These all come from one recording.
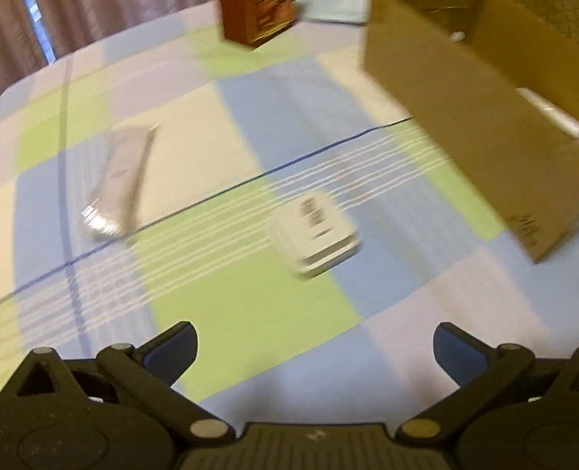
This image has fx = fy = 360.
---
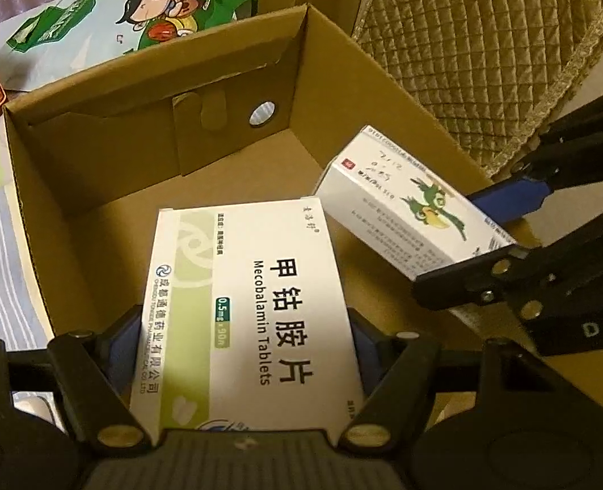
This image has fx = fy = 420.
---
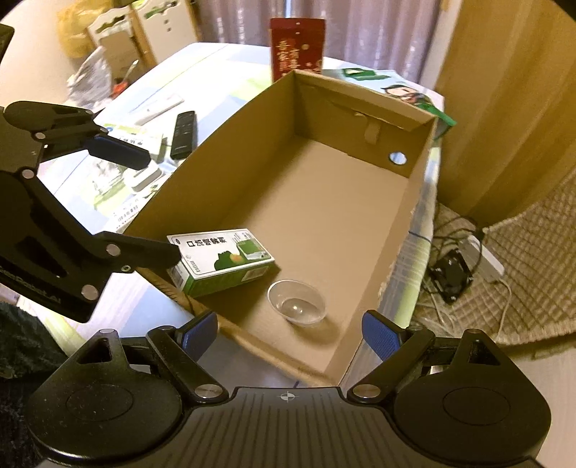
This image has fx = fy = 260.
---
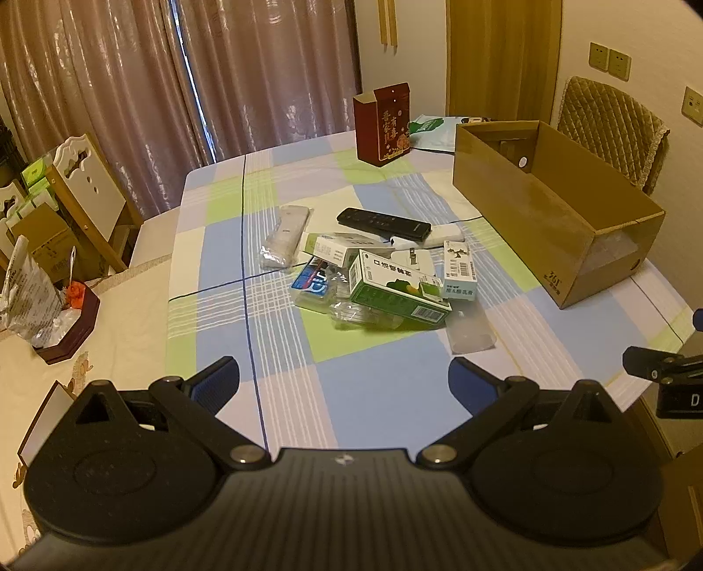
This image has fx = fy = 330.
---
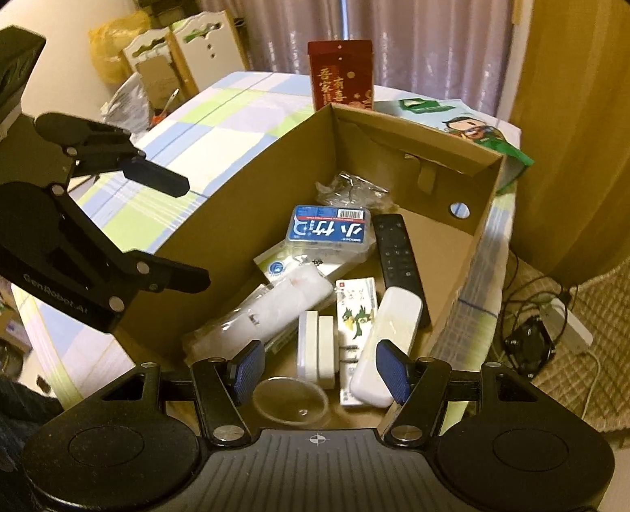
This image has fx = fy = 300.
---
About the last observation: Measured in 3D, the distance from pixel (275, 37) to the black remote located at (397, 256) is 68 in.
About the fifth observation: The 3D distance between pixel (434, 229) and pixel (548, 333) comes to 17 in.
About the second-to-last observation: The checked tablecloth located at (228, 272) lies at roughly 19 in from the camera.
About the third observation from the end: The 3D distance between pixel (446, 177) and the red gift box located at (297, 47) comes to 24 in.
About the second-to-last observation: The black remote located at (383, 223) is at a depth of 19 in.
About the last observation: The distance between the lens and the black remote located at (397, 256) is 13 in.
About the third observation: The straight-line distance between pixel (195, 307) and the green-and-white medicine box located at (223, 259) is 3 in.
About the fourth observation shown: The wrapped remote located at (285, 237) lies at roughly 20 in from the camera.
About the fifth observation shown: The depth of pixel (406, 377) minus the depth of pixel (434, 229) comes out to -11 in.
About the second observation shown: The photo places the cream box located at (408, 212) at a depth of 7 in.
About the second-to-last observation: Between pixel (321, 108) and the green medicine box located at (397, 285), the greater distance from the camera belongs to pixel (321, 108).
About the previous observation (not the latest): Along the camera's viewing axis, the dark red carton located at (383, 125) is 24 in out.
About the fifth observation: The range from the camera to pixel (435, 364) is 3 in.
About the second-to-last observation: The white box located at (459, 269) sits 14 in from the camera.
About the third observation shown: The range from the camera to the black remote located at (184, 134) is 16 in.
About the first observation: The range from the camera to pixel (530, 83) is 16 in.
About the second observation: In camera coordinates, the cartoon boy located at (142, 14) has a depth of 13 in.
